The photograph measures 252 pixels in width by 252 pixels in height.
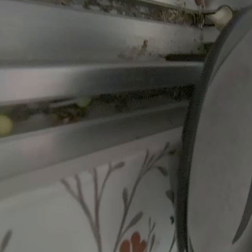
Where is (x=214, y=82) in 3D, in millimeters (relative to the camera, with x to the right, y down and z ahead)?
(33, -15, 106)

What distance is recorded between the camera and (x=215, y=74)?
0.104 m

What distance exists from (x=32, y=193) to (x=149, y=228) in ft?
0.170

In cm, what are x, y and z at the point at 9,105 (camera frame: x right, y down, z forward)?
(-3.3, -0.5, 9.8)

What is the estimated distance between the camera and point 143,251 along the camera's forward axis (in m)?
0.115

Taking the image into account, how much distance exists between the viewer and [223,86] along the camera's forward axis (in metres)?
0.113

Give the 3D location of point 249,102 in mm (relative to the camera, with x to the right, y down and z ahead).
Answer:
(59, -11, 135)

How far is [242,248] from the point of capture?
16.0 cm

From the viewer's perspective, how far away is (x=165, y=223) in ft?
0.407

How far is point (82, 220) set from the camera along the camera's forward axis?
0.092 m

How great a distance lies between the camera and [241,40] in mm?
117

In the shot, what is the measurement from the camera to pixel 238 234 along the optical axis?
0.516 ft

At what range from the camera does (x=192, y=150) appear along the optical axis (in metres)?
0.095
